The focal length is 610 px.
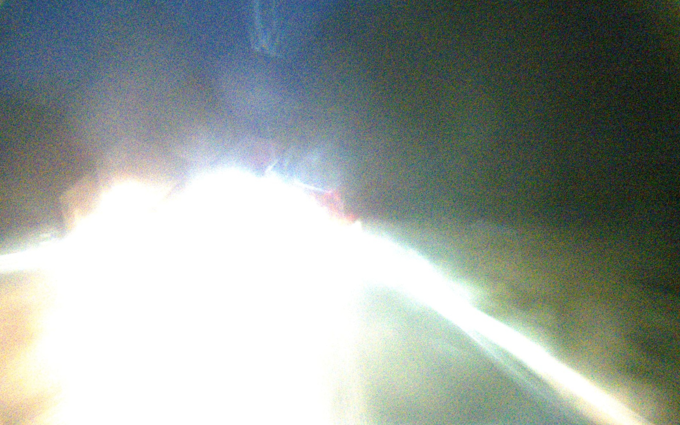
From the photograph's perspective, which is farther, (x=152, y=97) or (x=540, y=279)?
(x=152, y=97)

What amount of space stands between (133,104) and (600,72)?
32213 millimetres

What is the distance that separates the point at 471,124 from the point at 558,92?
10858 millimetres

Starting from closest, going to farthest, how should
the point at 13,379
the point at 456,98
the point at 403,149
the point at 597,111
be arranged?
the point at 13,379 → the point at 597,111 → the point at 456,98 → the point at 403,149

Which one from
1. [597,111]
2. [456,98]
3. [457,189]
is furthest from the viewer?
[457,189]

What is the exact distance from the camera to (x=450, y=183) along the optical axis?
103 feet

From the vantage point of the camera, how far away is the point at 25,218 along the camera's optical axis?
1292 cm

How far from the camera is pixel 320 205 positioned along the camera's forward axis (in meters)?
25.0

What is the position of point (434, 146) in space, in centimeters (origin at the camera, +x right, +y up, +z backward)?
(519, 344, -3328)

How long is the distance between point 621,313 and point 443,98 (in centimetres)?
2003

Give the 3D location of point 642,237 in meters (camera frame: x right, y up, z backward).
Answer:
(6.81, -0.53, -13.72)

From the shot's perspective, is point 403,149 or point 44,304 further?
point 403,149

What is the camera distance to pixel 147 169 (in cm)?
4168

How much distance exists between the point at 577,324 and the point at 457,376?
10.1 ft

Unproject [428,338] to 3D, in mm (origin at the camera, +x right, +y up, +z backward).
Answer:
(1149, -1551, -7890)

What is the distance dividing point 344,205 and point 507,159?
263 inches

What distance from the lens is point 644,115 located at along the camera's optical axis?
17.5 meters

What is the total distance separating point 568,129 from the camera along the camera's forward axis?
17697 millimetres

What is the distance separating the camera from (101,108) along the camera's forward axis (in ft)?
127

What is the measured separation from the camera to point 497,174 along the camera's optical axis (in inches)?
1081

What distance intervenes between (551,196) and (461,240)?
212 inches

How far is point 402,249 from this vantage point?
72.9ft
